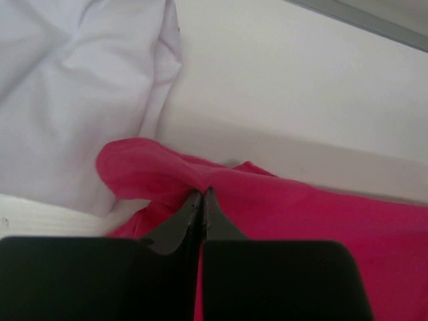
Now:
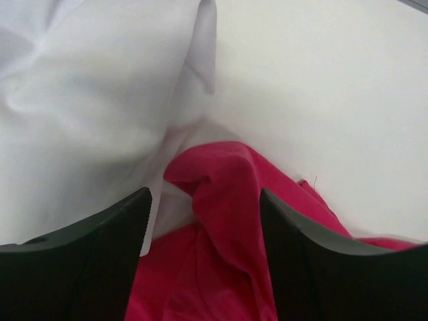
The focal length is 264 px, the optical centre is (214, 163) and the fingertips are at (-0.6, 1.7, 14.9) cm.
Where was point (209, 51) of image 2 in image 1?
[174, 32]
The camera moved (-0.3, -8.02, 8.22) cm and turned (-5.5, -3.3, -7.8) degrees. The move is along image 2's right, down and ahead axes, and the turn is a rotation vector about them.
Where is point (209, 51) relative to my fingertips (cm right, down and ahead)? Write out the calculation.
Same point in image 1: (174, 32)
Lens distortion: small
With the camera's turn undone = (174, 32) rotated by (5.5, 3.3, 7.8) degrees = (208, -4)
Shift in y = -4 − 51 = -55 px
Pixels from centre = -4 − 163 = -167 px
Depth = (focal length × move down − pixels from centre × move ahead) / shift = (264 × (-8.02) − (-167) × 8.22) / (-55) = (-2117.28 − (-1372.74)) / (-55) = -744.54 / (-55) = 13.5 cm
Right of the camera = (x − centre x) × depth / focal length = (209 − 214) × 13.5 / 264 = -0.3 cm
Down from the camera = (y − centre y) × depth / focal length = (51 − 163) × 13.5 / 264 = -5.7 cm
Offset = (right, down, depth) − fingertips = (-0.3, -5.7, 13.5) − (-0.6, 1.7, 14.9) = (0.3, -7.4, -1.4) cm
Between the fingers? no
